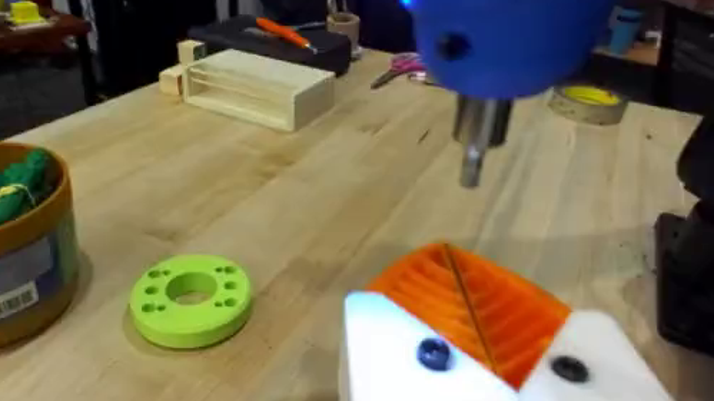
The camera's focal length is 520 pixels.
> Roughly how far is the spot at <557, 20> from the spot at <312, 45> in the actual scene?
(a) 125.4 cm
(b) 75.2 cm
b
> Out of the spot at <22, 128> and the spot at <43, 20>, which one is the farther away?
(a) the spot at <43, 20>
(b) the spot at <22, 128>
b
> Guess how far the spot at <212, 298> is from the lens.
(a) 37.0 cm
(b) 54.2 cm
a
